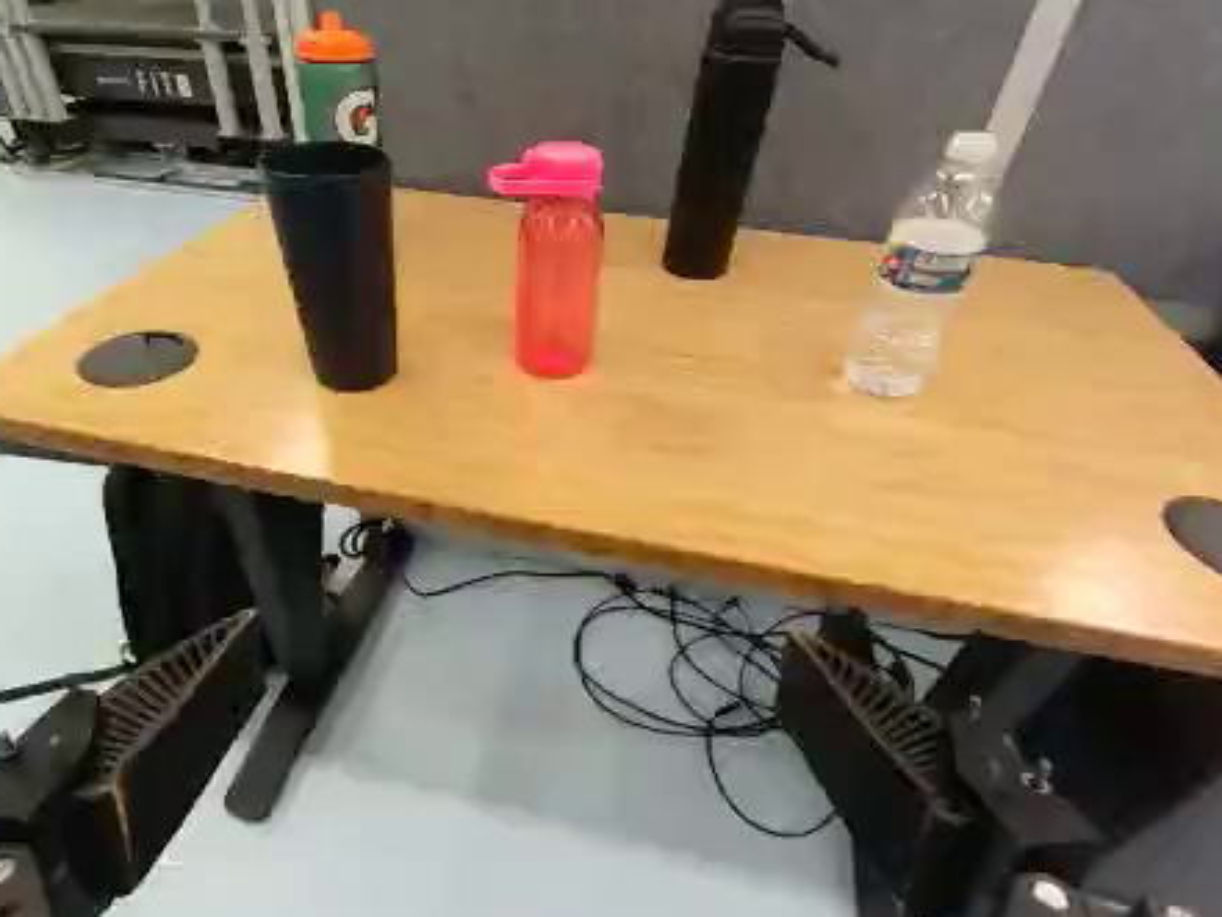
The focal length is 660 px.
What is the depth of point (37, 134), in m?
2.994
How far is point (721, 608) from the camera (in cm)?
124.7
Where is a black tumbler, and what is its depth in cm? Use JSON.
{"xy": [336, 270], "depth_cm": 46.2}
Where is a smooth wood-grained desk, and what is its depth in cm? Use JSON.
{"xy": [716, 450], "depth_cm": 49.5}
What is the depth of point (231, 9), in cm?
265.7
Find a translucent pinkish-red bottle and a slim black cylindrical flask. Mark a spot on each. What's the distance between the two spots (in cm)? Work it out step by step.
Translucent pinkish-red bottle: pixel (558, 289), depth ≈ 50.4 cm
Slim black cylindrical flask: pixel (721, 153), depth ≈ 64.1 cm
Offset in the image plane ≈ 24.1 cm
Depth offset = 64.1 - 50.4 = 13.7 cm
Distance = √(offset in the image plane² + depth offset²) = √(24.1² + 13.7²) = 27.7 cm
